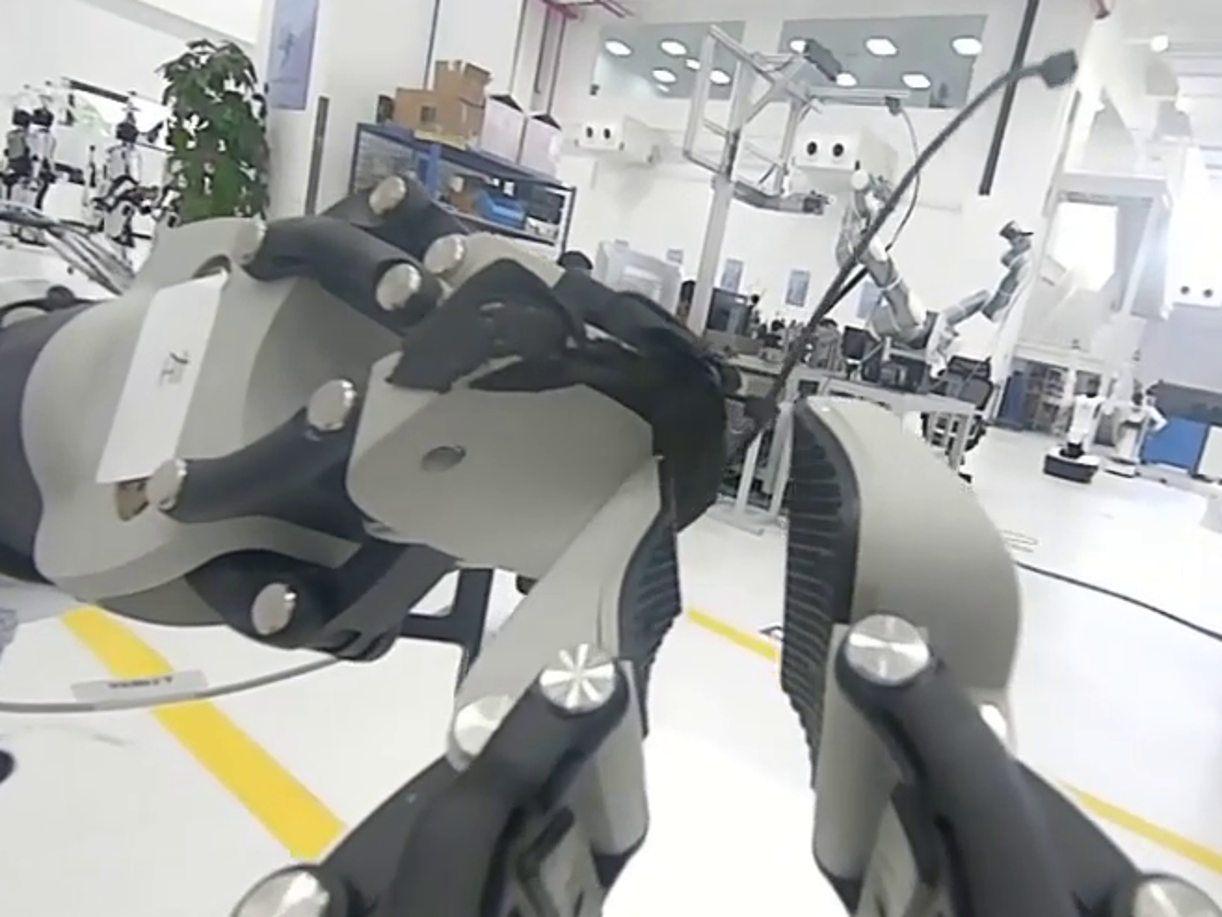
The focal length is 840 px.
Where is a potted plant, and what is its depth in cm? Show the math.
Position in the image: (211, 82)
Edge pixels: (165, 133), (263, 124)
Span in the image = √((263 − 165)² + (133 − 124)²) = 98 px
Real span ≈ 57.3 cm
Distance from the camera = focal length × real span ÷ span in the image = 840 × 57.3 ÷ 98 = 491.1 cm
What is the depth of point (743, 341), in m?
4.777
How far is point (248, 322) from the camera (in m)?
0.137
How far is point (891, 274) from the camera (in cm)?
398.0
